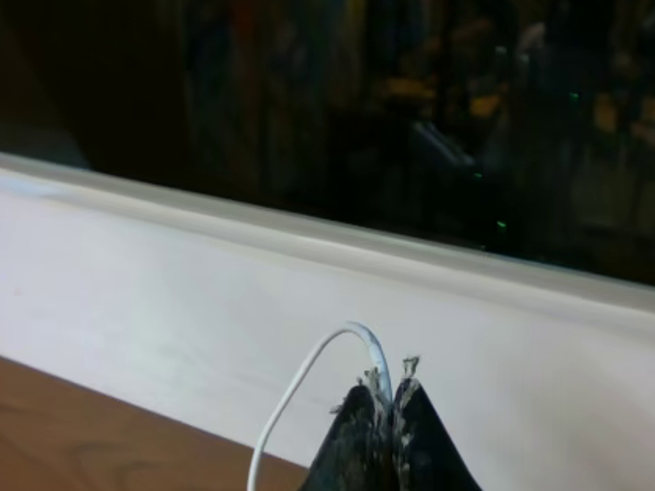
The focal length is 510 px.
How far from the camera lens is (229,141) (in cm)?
61.1

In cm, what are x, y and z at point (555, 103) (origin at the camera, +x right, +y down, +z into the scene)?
(21.1, -13.1, 45.0)

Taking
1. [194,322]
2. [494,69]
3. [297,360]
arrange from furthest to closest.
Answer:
[194,322]
[297,360]
[494,69]

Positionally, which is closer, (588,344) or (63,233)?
(588,344)

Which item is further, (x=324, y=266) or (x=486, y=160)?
(x=324, y=266)

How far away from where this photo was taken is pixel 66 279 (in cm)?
76.5

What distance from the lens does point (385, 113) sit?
1.710ft

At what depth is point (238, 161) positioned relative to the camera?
2.031 ft

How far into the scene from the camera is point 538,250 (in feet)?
1.685

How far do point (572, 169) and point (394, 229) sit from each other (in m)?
0.198

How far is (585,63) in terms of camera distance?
0.425 meters

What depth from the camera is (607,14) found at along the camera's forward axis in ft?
1.318

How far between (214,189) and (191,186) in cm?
3.4

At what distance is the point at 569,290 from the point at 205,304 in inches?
17.13

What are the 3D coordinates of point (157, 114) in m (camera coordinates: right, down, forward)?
(-0.204, -0.158, 0.636)

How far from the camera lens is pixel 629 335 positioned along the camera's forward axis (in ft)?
1.455

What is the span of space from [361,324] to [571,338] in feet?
0.723

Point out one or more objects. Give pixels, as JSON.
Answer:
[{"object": "white cable", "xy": [349, 327]}]
